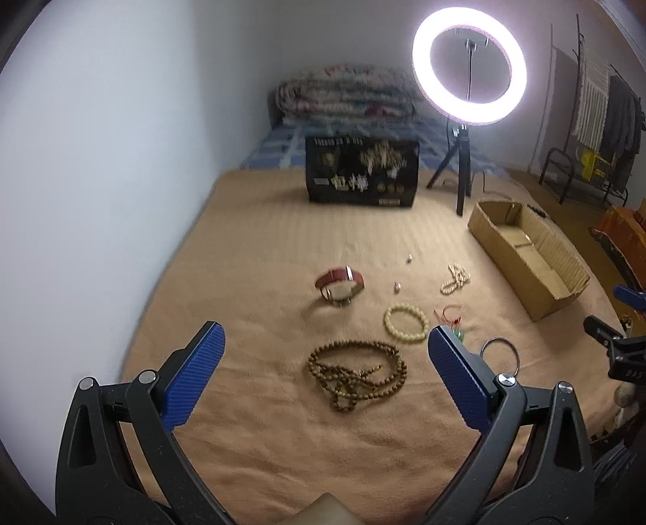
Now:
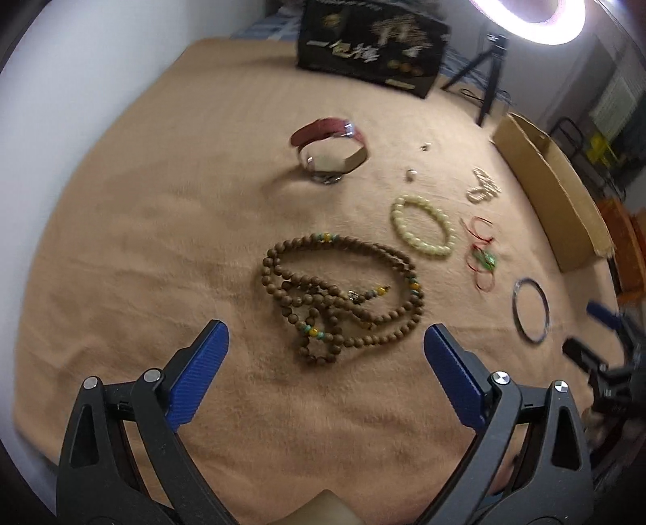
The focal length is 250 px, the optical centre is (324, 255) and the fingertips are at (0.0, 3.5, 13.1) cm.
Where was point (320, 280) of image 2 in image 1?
[341, 366]
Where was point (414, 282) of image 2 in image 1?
[398, 360]
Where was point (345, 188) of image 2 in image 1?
[353, 308]
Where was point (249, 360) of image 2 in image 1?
[304, 412]
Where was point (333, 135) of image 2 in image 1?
[340, 280]
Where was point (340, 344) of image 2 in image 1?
[355, 399]
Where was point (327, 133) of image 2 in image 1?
[336, 279]
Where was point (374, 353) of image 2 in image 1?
[377, 403]
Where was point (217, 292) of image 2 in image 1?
[283, 378]
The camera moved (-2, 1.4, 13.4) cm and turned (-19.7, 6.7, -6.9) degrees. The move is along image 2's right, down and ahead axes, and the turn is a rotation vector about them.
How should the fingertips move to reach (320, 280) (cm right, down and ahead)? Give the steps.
Same point in image 1: (341, 366)
Lens distortion: too large to triangulate
Depth ~ 16.5 cm
Right of the camera = (x - centre x) * depth / focal length = (320 - 324) * 16.5 / 250 = -0.3 cm
Down from the camera = (y - centre y) * depth / focal length = (280 - 255) * 16.5 / 250 = 1.6 cm
Offset = (right, down, depth) - fingertips = (-0.3, 1.6, 16.5) - (0.0, 3.5, 13.1) = (-0.3, -1.9, 3.4) cm
Would closing now pinch that exact spot? no
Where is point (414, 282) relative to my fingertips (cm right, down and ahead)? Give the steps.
Same point in image 1: (398, 360)
Lens distortion: too large to triangulate
Depth ~ 17.4 cm
Right of the camera ~ 6.6 cm
Down from the camera ~ 2.0 cm
Offset = (right, down, depth) - fingertips = (6.6, 2.0, 17.4) - (0.0, 3.5, 13.1) = (6.6, -1.5, 4.3) cm
Would closing now pinch that exact spot? no
